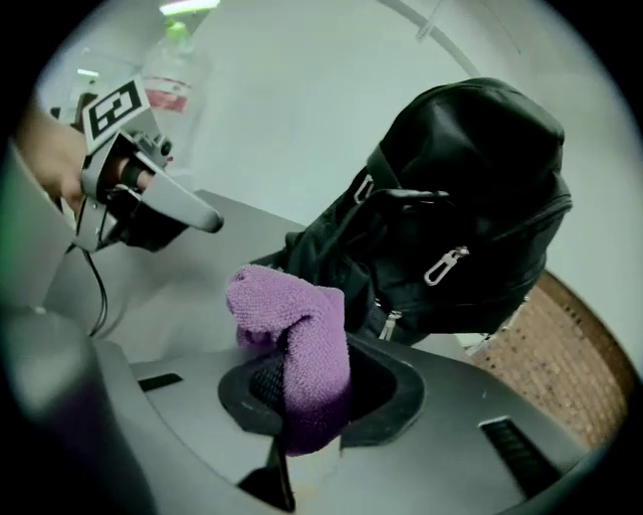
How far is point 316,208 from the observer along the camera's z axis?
2.302 ft

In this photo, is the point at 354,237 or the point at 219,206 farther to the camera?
the point at 219,206

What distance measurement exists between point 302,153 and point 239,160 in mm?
273

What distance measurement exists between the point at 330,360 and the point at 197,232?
464 millimetres

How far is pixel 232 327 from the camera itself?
21.1cm

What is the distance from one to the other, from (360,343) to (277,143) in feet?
2.35

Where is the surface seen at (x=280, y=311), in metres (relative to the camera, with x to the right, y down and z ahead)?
(-0.020, 0.024, 0.064)

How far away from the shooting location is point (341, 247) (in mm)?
178

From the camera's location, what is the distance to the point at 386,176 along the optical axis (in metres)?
0.12

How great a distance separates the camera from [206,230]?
0.409 feet

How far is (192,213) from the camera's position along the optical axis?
0.11m

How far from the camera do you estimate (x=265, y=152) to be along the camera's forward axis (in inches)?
20.90

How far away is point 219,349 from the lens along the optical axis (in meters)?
0.17

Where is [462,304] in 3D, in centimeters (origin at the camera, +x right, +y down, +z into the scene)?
(13.0, 4.3, 11.1)

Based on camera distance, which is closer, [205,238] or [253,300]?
[253,300]

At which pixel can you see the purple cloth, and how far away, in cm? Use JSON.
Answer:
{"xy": [293, 336], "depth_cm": 6.6}

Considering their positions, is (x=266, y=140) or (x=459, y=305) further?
(x=266, y=140)

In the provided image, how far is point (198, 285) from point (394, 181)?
34.4 centimetres
